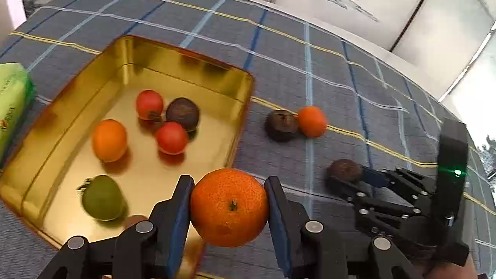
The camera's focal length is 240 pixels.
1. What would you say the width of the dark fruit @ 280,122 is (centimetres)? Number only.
3.9
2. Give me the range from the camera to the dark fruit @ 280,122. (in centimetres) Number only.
26.3
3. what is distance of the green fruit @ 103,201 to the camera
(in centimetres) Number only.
15.7
